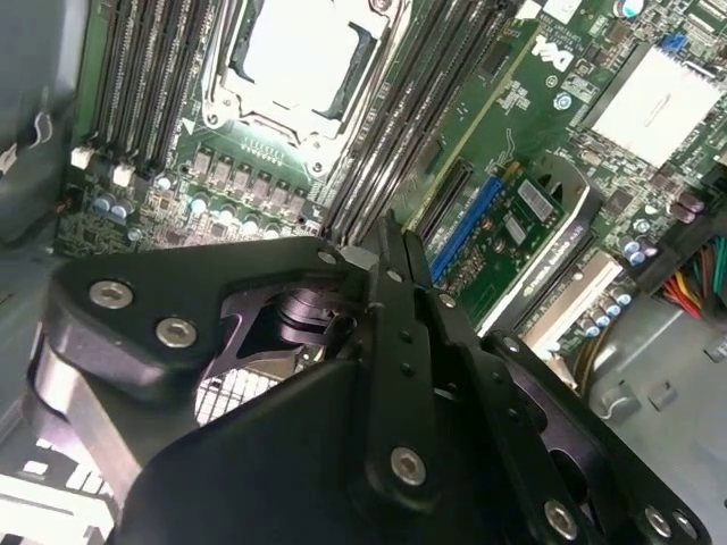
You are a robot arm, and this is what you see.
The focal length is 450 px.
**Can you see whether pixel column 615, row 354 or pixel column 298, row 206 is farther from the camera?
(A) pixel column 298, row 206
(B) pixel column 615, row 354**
B

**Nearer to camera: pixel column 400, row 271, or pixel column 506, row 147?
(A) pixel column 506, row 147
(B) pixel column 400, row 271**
B

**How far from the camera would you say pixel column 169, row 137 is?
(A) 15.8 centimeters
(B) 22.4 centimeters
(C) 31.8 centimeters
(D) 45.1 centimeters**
B

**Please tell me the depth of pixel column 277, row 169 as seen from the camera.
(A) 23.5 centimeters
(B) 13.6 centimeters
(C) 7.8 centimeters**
A

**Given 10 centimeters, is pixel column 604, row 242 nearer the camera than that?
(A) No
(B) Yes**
A

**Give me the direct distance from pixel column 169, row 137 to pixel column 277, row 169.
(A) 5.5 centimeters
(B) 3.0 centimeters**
A

